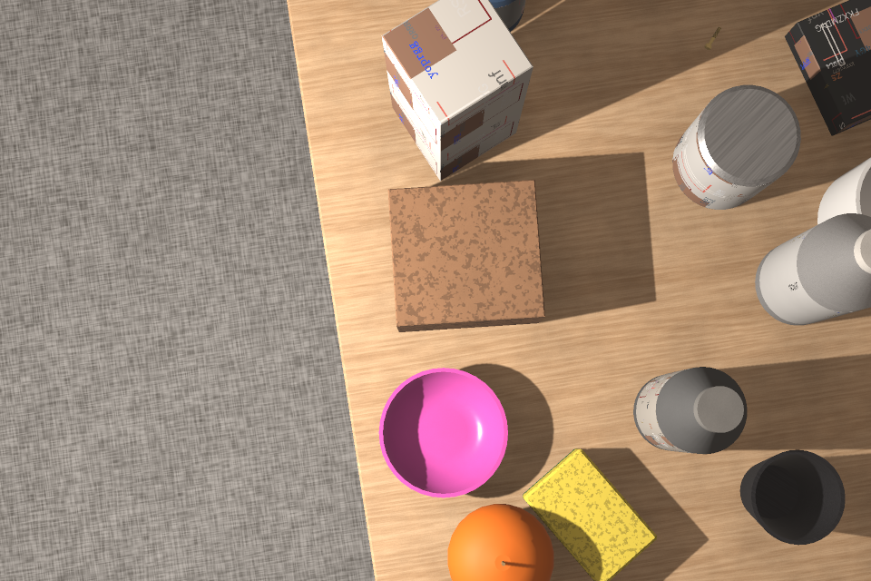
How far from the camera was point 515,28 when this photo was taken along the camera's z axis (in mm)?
1052

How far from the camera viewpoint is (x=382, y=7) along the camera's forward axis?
105.4 centimetres

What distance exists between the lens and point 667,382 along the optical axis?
0.909m

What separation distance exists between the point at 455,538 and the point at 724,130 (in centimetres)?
35.5

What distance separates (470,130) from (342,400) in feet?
3.442

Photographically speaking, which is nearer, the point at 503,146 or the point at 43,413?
the point at 503,146

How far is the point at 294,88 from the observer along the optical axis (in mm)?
1969

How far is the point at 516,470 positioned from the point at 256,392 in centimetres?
96.3

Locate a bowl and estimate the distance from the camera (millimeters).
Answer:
(443,432), 1015 millimeters

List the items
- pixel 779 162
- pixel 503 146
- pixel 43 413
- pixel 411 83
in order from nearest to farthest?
1. pixel 411 83
2. pixel 779 162
3. pixel 503 146
4. pixel 43 413

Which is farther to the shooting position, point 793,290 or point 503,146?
point 503,146

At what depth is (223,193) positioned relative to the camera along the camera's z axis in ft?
6.407

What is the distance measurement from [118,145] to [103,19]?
0.645 ft

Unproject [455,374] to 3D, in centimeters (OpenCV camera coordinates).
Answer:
(1.5, 6.4, 99.7)

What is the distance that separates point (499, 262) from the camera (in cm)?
96.7

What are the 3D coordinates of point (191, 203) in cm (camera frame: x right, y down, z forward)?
(-36.4, -13.0, 195.1)

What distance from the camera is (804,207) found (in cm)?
103.6

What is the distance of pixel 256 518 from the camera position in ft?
6.244

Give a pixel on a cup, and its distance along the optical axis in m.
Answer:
[794,497], 1.009 m
